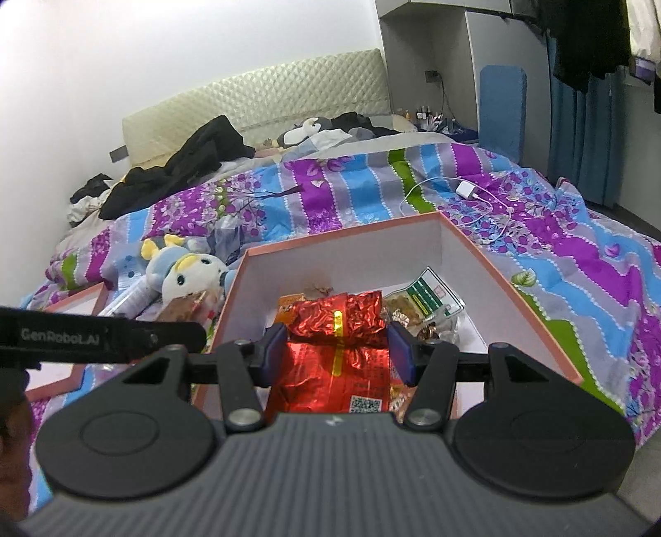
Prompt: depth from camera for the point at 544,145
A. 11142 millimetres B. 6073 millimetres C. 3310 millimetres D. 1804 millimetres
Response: D. 1804 millimetres

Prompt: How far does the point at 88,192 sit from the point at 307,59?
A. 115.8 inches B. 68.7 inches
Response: B. 68.7 inches

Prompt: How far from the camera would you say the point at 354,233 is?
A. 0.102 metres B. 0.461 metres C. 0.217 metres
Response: B. 0.461 metres

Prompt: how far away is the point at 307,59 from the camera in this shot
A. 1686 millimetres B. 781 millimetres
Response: A. 1686 millimetres

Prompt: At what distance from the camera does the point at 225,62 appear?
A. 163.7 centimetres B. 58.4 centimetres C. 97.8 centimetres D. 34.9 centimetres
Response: A. 163.7 centimetres

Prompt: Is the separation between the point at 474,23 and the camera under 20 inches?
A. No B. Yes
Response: A. No

